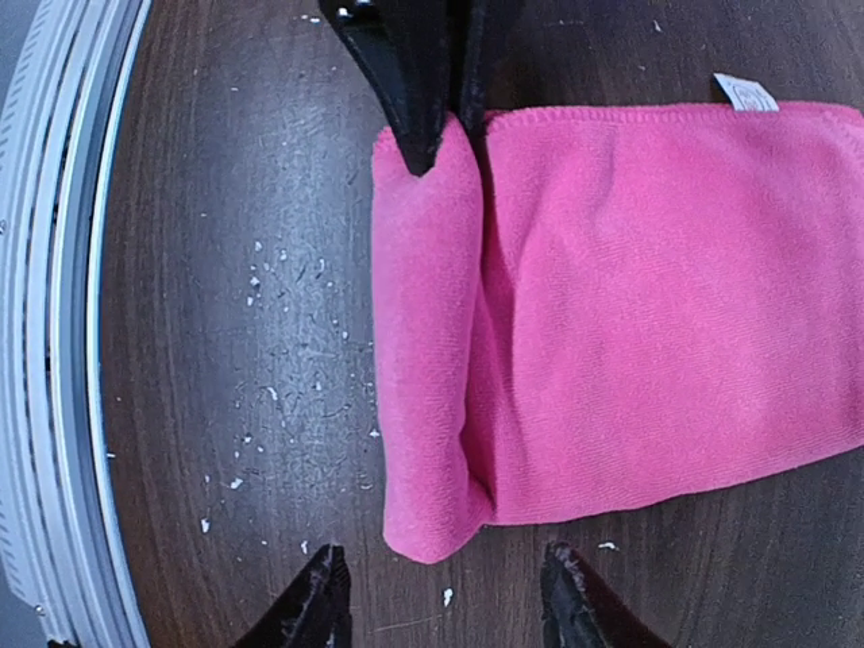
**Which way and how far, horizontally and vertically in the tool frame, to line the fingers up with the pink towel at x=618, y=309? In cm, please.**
The sideways and vertical offset from the gripper's axis to the pink towel at x=618, y=309 is 5.9 cm to the right and 3.1 cm up.

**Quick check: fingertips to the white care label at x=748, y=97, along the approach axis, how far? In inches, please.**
Something like 4.3 in.

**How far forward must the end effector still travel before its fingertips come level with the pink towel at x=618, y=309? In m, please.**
0.074 m or so.

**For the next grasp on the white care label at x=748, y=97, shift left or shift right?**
Easy: right.

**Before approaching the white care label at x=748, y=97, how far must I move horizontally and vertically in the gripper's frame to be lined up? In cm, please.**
You'd move 12.9 cm to the right and 11.4 cm up.

